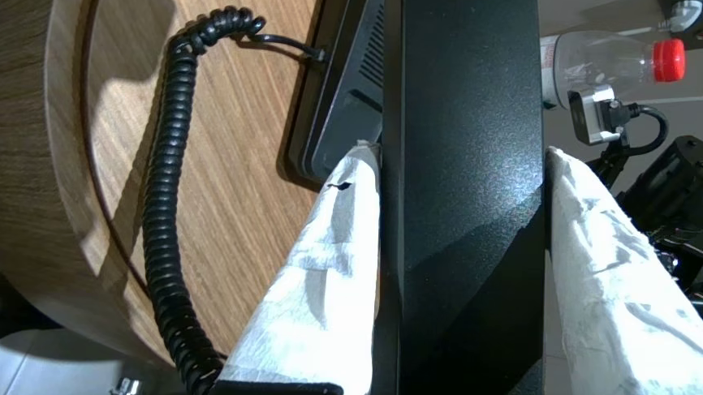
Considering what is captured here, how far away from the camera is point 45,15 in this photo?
0.866 ft

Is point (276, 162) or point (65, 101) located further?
point (276, 162)

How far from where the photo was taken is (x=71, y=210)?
0.269m

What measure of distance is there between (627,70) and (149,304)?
37.2 cm

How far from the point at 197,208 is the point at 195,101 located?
0.063 meters

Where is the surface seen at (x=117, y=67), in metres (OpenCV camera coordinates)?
(-0.119, -0.067, 0.288)

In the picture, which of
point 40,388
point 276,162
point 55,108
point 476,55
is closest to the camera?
point 476,55

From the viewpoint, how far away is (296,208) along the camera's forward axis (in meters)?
0.383

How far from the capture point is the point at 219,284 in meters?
0.343

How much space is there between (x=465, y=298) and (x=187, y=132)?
23.5 cm

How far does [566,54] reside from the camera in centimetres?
41.4

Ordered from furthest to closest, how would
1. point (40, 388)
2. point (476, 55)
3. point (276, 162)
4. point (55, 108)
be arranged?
point (40, 388) > point (276, 162) > point (55, 108) > point (476, 55)

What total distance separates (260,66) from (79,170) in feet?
0.421

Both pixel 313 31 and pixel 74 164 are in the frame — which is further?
pixel 313 31

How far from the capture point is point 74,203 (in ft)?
0.885

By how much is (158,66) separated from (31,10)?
0.060 meters

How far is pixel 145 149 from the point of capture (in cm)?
29.7

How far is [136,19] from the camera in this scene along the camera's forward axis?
0.976 feet

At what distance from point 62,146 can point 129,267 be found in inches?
2.68

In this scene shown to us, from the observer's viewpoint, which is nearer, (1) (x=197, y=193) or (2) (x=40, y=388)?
(1) (x=197, y=193)

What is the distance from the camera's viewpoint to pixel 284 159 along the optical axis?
0.370 meters

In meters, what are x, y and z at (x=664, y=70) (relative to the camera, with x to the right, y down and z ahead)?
(0.235, -0.095, 0.372)

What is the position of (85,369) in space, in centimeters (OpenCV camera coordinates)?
(-29.7, 19.5, 64.3)
